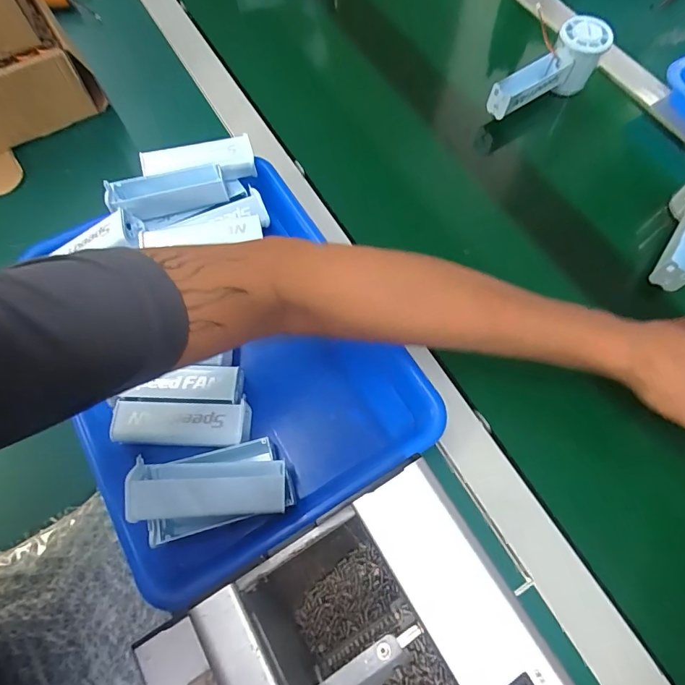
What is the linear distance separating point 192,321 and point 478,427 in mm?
249

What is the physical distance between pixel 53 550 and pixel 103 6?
0.676 metres

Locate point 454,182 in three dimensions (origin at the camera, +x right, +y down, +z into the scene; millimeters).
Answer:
(406, -580, 1559)

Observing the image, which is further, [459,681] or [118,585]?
[118,585]

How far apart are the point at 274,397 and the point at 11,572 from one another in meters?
0.226

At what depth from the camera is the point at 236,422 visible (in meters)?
0.331

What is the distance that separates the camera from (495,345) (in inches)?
12.04

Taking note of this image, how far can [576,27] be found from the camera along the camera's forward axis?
18.60 inches

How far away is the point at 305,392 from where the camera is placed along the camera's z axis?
0.380 m

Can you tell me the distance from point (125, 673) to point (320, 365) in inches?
10.04

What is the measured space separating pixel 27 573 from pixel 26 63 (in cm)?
46.0

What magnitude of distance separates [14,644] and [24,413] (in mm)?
198

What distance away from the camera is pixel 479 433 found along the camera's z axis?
35.8 cm

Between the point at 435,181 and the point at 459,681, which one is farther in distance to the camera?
the point at 435,181

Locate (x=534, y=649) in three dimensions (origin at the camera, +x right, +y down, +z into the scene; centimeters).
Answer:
(7.8, 12.6, 17.6)

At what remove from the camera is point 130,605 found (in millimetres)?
305

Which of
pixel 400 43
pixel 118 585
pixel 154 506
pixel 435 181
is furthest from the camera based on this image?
pixel 435 181

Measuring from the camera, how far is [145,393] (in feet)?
1.109

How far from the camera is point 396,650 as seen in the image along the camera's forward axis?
18.7cm

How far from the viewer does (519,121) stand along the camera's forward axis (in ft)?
1.690

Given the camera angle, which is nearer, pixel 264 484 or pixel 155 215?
pixel 264 484

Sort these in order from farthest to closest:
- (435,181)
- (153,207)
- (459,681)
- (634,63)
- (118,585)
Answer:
(435,181) > (634,63) > (153,207) > (118,585) > (459,681)

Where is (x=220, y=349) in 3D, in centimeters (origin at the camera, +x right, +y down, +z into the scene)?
(-7.4, 0.4, 26.2)
